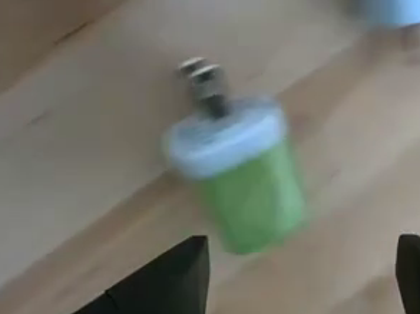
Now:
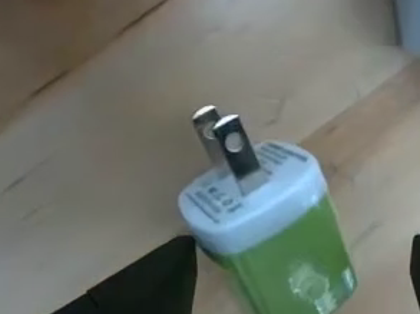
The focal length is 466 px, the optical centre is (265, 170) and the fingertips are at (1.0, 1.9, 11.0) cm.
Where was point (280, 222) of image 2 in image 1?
[244, 154]
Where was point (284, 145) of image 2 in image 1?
[260, 96]
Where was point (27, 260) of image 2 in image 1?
[37, 189]
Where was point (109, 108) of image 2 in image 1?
[114, 59]
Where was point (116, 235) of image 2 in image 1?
[114, 169]
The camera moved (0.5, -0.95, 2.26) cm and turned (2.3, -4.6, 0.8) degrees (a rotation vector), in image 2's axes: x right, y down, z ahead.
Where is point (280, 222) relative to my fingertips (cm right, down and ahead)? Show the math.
In image 1: (244, 154)
Lens distortion: small
Corrected for the turn = (244, 154) rotated by (-2.3, 4.6, -0.8) degrees = (281, 173)
Parallax in y = 173 − 222 = -49 px
Pixels from centre = 173 − 170 = 3 px
Depth = (focal length × move down − pixels from centre × move ahead) ÷ parallax = (466 × (-0.95) − 3 × 2.26) ÷ (-49) = (-442.7 − 6.78) ÷ (-49) = -449.48 ÷ (-49) = 9.2 cm
Right of the camera = (x − centre x) × depth ÷ focal length = (280 − 265) × 9.2 ÷ 466 = 0.3 cm
Down from the camera = (y − centre y) × depth ÷ focal length = (222 − 170) × 9.2 ÷ 466 = 1.0 cm
From the fingertips = (right, down, depth) − fingertips = (0.3, 1.0, 9.2) − (1.0, 1.9, 11.0) = (-0.7, -0.9, -1.8) cm
Between the fingers? maybe
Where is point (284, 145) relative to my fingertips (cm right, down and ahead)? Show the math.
In image 1: (260, 96)
Lens distortion: small
Corrected for the turn = (260, 96) rotated by (-2.3, 4.6, -0.8) degrees = (296, 115)
Parallax in y = 115 − 145 = -30 px
Pixels from centre = 115 − 170 = -55 px
Depth = (focal length × move down − pixels from centre × move ahead) ÷ parallax = (466 × (-0.95) − (-55) × 2.26) ÷ (-30) = (-442.7 − (-124.3)) ÷ (-30) = -318.4 ÷ (-30) = 10.6 cm
Right of the camera = (x − centre x) × depth ÷ focal length = (284 − 265) × 10.6 ÷ 466 = 0.4 cm
Down from the camera = (y − centre y) × depth ÷ focal length = (145 − 170) × 10.6 ÷ 466 = -0.6 cm
From the fingertips = (right, down, depth) − fingertips = (0.4, -0.6, 10.6) − (1.0, 1.9, 11.0) = (-0.6, -2.5, -0.4) cm
Between the fingers? no
